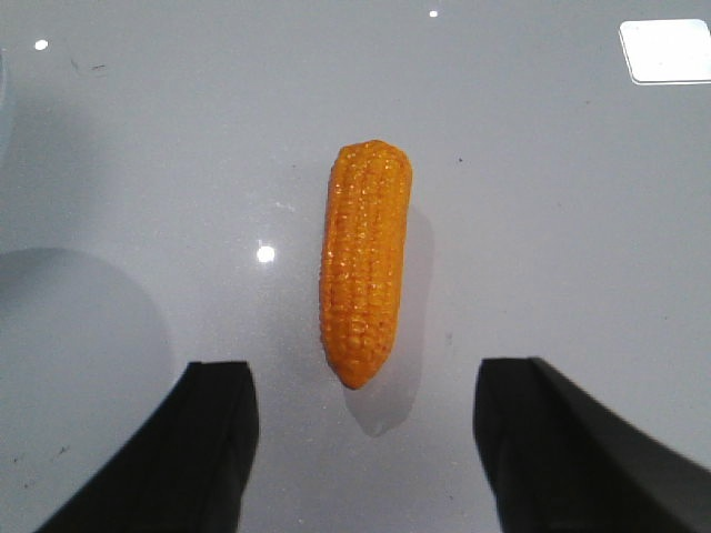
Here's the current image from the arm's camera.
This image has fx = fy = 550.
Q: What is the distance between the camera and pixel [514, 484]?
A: Pixel [514, 484] lies at roughly 0.090 metres from the camera.
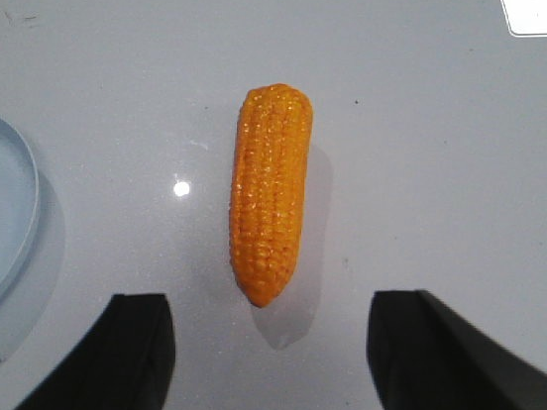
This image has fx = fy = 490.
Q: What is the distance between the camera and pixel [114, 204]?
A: Pixel [114, 204] lies at roughly 0.313 metres from the camera.
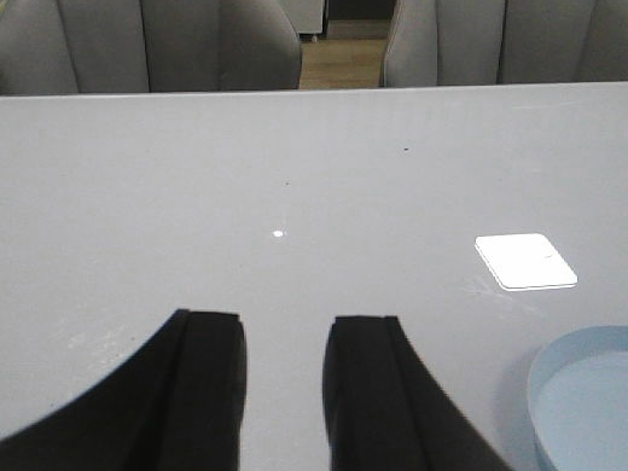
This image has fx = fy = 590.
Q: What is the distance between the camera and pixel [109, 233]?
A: Pixel [109, 233] lies at roughly 0.540 metres from the camera.
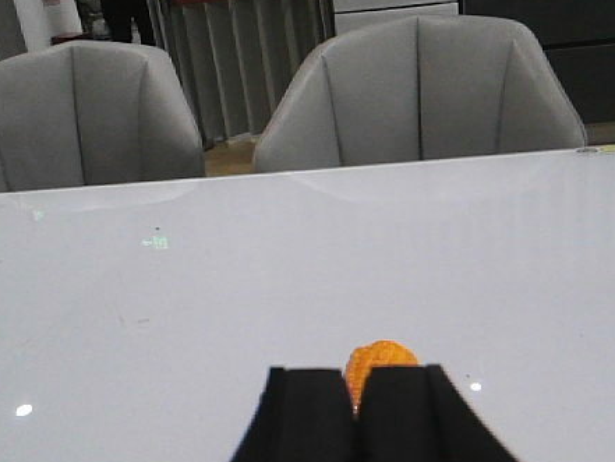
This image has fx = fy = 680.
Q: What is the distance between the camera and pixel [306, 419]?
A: Pixel [306, 419] lies at roughly 0.100 metres from the camera.
